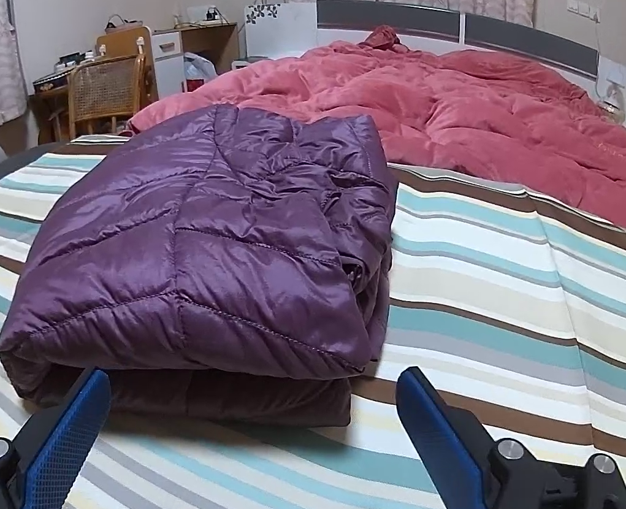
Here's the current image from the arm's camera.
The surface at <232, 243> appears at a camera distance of 7.3 in.
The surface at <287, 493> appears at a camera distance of 6.7 in.
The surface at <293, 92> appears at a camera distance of 36.5 in.
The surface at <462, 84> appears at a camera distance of 46.0 in.
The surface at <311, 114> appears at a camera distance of 29.3 in.
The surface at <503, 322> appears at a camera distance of 10.8 in.
